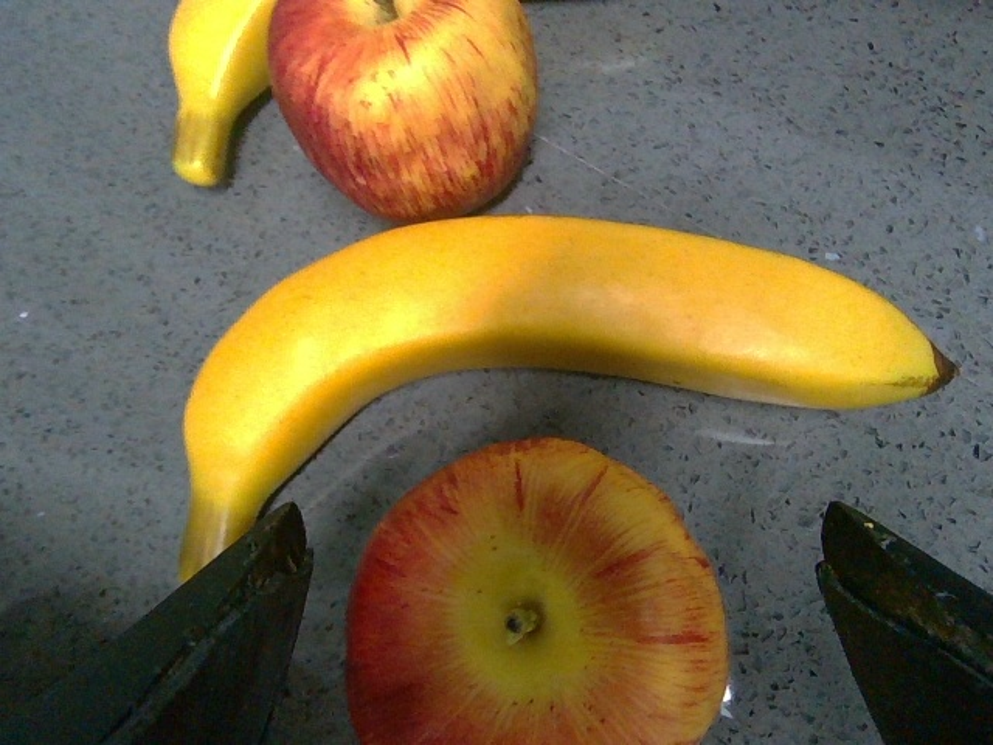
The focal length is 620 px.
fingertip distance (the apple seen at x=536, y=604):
15 millimetres
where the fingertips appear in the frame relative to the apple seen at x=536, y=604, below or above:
above
